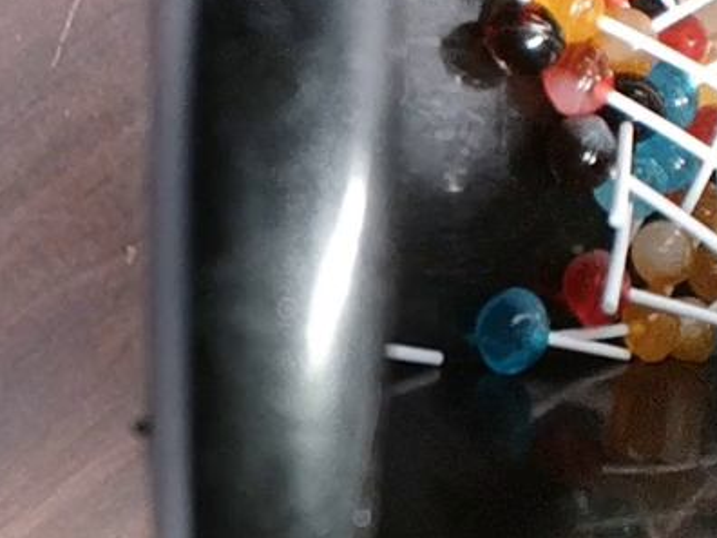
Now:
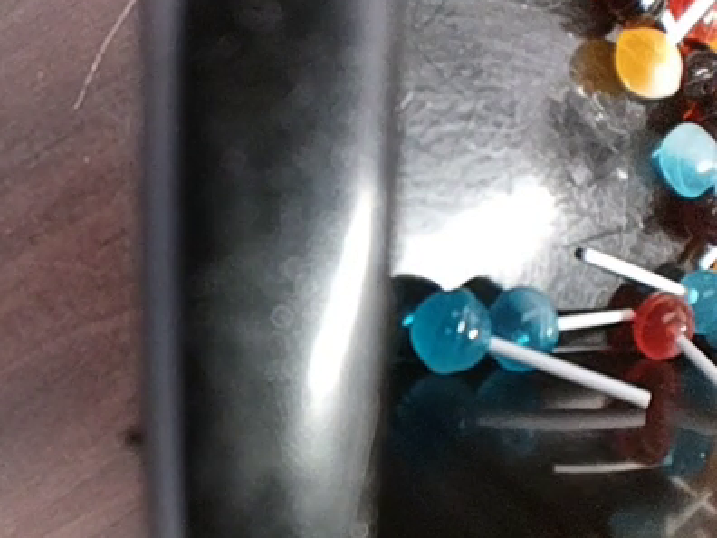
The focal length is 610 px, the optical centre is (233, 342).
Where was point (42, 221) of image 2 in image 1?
[30, 177]
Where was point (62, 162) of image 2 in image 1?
[44, 117]
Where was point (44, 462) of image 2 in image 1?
[48, 412]
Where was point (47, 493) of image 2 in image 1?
[54, 443]
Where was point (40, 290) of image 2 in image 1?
[33, 243]
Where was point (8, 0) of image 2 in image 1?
out of view
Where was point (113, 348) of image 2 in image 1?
[105, 294]
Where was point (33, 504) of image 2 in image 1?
[41, 455]
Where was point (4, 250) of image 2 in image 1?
out of view
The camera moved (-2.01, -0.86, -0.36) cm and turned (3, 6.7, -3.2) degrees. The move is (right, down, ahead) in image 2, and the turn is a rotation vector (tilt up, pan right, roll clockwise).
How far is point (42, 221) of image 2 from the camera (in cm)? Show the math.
Same point in image 1: (30, 177)
Lens distortion: too large to triangulate
Estimated depth ≈ 15.4 cm
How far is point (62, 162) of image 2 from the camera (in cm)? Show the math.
Same point in image 1: (44, 117)
Lens distortion: too large to triangulate
Estimated depth ≈ 15.2 cm
